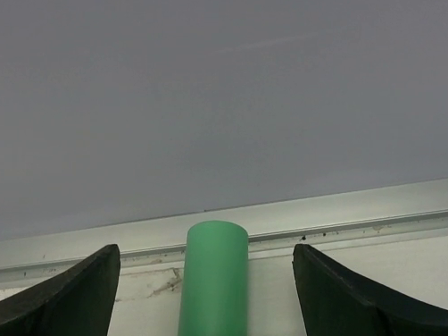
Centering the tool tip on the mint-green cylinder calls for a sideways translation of two millimetres to the right.
